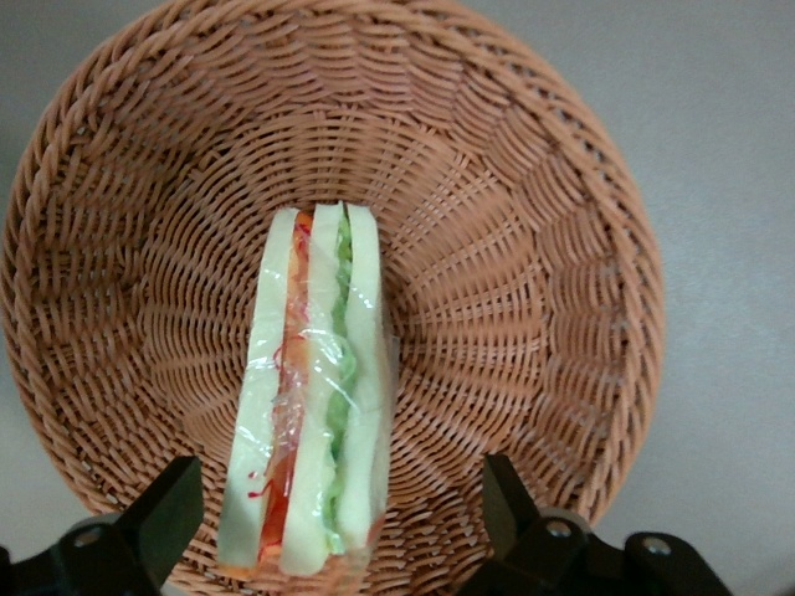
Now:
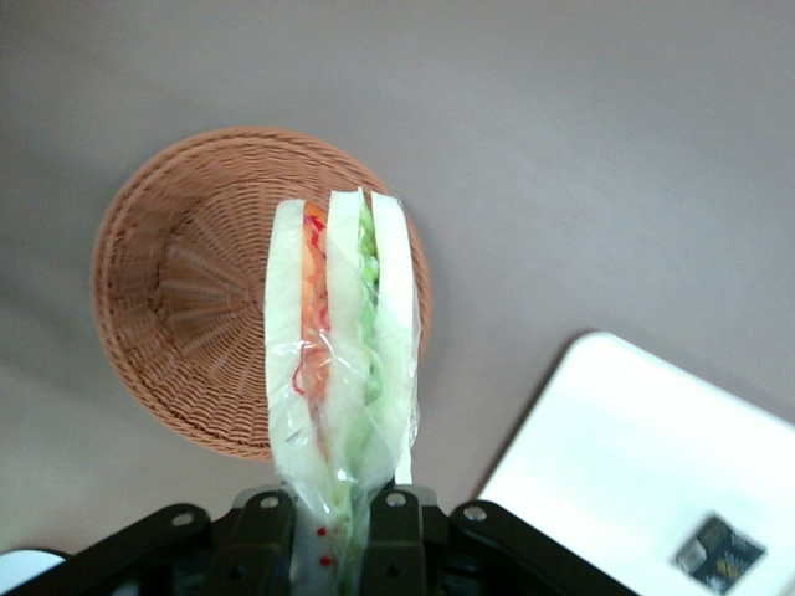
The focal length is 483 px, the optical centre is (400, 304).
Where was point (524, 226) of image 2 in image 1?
out of view
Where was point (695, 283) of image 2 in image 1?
out of view
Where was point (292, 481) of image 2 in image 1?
on the gripper
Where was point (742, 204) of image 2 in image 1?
out of view
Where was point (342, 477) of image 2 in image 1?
moved
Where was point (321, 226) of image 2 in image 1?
moved
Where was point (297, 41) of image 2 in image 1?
out of view
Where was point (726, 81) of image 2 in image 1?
out of view
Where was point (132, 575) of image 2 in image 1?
on the gripper
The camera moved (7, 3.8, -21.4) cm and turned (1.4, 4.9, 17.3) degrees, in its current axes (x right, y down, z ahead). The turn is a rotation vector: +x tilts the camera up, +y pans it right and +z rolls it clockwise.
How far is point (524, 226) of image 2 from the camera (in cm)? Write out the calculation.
Match in image 1: out of view, so can't triangulate
Depth by eye ≈ 45.7 cm
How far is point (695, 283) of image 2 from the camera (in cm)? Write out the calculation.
Match in image 1: out of view, so can't triangulate
Depth by eye ≈ 47.0 cm
